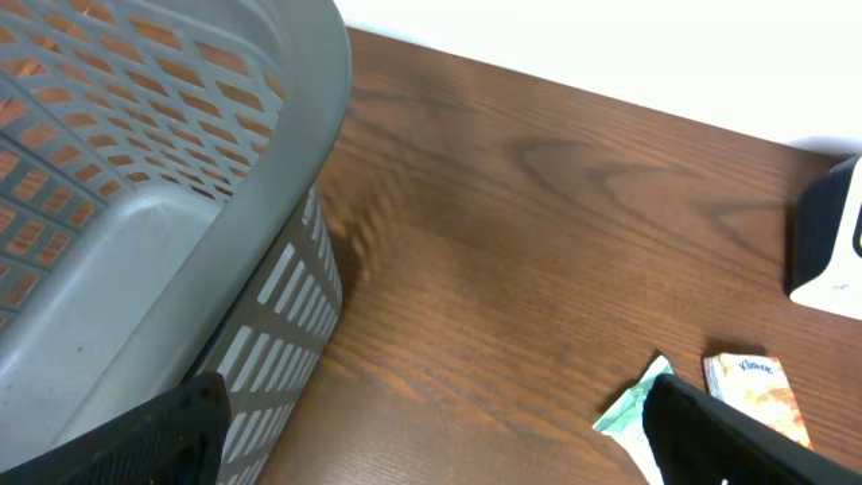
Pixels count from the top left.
L/R offset to the white scanner from the tips? Use mm. -> 325 mm to the right.
How far is the small orange box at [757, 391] displaced sideways from the gripper fingers? Use mm. -> 248 mm to the right.
What forward advance puts the fingertips level with the small orange box? Use mm. -> ~176 mm.
